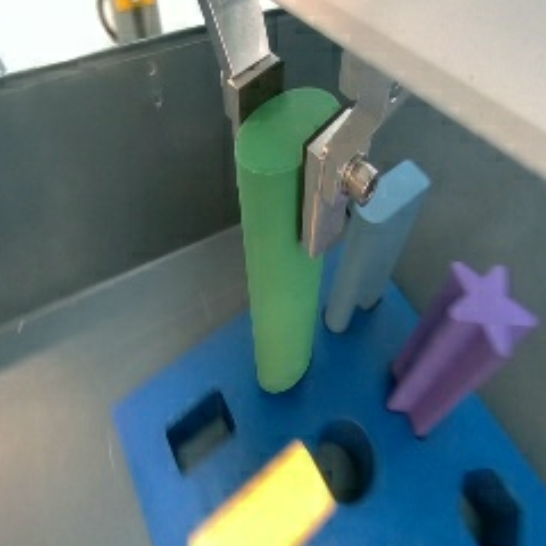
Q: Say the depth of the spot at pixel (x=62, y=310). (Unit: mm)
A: 330mm
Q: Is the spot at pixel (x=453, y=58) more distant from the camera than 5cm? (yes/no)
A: yes
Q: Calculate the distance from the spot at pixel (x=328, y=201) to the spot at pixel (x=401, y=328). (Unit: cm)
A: 19.8cm
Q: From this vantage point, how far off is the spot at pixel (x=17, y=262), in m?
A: 0.301m
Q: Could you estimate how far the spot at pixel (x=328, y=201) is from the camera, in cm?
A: 11.9cm
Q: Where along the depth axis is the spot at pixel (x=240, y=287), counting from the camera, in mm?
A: 353mm
